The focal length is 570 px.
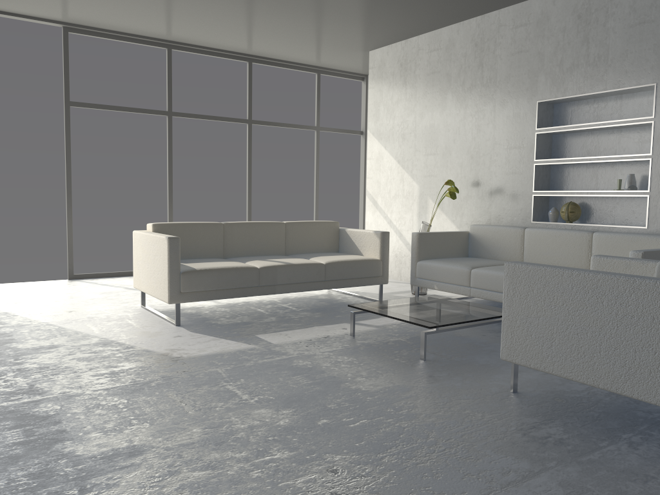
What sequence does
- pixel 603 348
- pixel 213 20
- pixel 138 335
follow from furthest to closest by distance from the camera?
pixel 213 20 > pixel 138 335 > pixel 603 348

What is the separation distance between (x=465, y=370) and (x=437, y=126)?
3.23 meters

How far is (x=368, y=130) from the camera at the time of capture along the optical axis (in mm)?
6434

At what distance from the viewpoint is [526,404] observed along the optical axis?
2.42 metres

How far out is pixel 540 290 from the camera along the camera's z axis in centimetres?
235

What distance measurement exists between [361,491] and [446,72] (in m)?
4.56

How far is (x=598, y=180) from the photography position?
4.46 meters

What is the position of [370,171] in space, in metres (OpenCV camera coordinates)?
(0.46, -0.86, 6.42)

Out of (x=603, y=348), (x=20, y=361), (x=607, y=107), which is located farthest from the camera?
(x=607, y=107)

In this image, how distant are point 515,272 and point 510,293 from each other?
3.8 inches

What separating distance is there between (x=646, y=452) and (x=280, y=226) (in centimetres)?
335

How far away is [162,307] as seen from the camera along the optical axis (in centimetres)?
442

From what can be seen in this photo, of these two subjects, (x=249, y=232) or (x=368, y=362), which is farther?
(x=249, y=232)

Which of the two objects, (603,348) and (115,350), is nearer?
(603,348)

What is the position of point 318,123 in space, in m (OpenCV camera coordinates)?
(-0.15, -1.58, 7.26)

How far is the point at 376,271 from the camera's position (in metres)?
4.68

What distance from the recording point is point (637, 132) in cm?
420

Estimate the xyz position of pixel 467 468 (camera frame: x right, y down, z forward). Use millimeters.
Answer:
(441, 709, 1831)

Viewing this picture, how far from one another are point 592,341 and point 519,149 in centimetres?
294

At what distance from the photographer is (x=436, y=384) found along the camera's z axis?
8.75ft

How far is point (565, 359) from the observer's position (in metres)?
2.27

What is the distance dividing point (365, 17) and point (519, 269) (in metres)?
3.54

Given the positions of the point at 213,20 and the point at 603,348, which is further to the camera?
the point at 213,20
